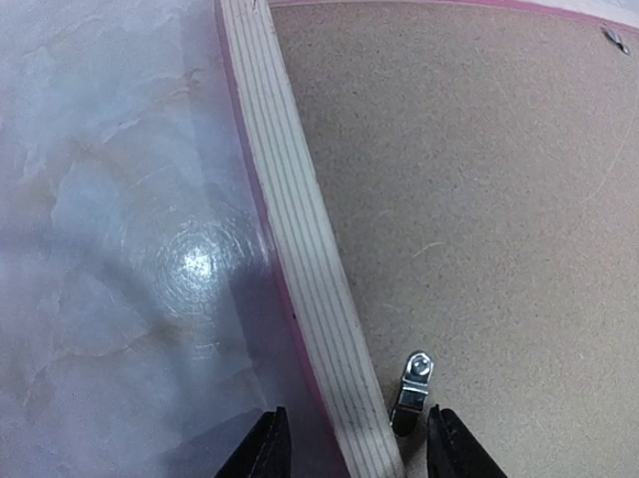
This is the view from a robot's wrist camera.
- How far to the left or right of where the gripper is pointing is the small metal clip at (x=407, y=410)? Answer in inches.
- Right: 0.6 inches.
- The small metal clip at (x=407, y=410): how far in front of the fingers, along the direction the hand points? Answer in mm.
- 8 millimetres.
